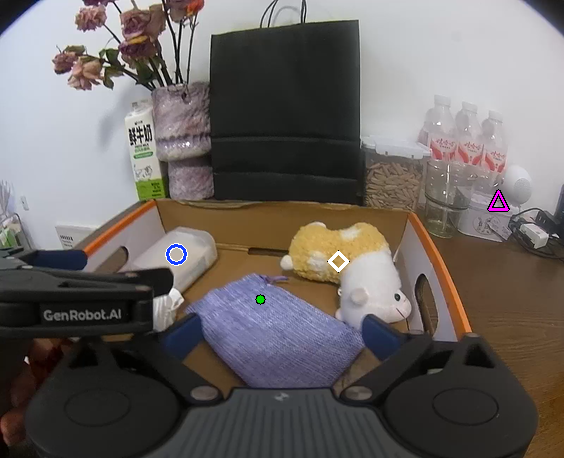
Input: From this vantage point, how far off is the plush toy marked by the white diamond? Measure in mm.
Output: Approximately 249 mm.
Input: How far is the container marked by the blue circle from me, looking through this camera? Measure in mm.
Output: 270 mm or so.
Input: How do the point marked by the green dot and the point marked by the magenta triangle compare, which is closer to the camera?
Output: Going with the point marked by the green dot.
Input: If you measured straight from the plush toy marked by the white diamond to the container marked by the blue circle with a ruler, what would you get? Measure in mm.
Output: It comes to 171 mm.
